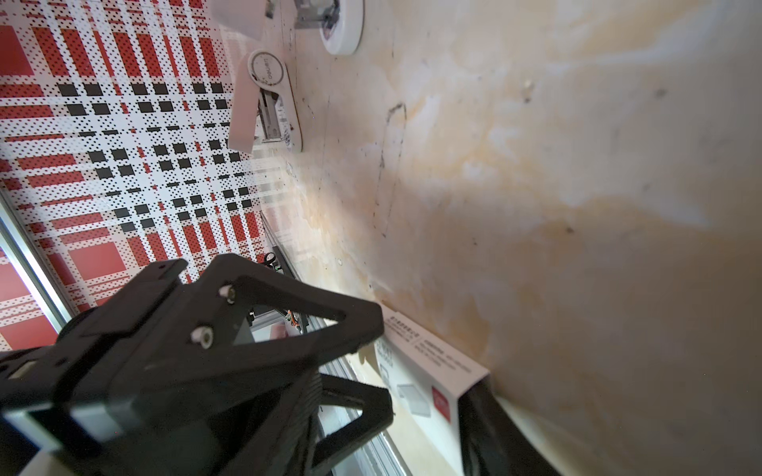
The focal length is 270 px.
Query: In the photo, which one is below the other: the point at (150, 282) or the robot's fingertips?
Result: The robot's fingertips
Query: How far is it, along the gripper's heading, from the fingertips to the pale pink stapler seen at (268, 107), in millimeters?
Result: 152 millimeters
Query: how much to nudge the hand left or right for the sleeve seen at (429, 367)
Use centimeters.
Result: Right by 1.5 centimeters
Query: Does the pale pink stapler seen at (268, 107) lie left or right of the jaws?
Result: Left
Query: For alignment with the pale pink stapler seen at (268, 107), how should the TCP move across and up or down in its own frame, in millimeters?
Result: Left by 84 millimeters / up by 77 millimeters
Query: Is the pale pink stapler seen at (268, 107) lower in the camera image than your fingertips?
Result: No
